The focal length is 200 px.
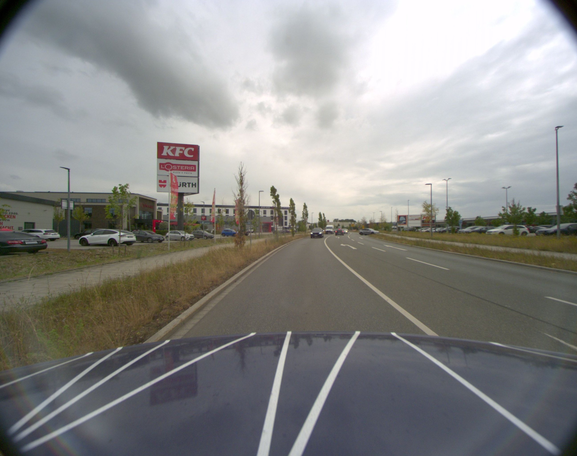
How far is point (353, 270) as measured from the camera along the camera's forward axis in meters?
7.88

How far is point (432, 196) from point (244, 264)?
2686cm

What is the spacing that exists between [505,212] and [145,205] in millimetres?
66526

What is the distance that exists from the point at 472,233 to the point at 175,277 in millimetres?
39991

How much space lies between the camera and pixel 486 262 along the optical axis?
33.0ft

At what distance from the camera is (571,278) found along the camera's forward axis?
269 inches

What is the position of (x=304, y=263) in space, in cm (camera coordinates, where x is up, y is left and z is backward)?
(-158, -71, -969)

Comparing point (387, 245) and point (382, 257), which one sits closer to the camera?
point (382, 257)

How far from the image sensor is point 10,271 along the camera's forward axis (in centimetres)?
1038

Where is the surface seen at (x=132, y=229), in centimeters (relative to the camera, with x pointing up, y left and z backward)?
(29, 3429, -4424)

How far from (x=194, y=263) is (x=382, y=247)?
580 inches

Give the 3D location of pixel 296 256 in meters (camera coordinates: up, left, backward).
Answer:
(-1.56, -0.40, -12.07)

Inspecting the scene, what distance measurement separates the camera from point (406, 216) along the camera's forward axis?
48294mm

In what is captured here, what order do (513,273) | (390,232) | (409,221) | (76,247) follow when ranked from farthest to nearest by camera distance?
(390,232) > (409,221) > (76,247) > (513,273)

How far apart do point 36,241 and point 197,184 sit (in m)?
32.9

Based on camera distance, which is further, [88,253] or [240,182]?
[88,253]

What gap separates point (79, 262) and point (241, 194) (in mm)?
12019

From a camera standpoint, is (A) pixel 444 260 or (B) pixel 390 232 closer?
(A) pixel 444 260

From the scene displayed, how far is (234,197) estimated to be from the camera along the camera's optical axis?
37.5 ft

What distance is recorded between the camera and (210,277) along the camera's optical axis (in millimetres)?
6479

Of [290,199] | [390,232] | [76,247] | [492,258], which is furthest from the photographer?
[390,232]

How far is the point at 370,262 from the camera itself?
9.56 meters

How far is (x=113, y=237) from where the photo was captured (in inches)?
725
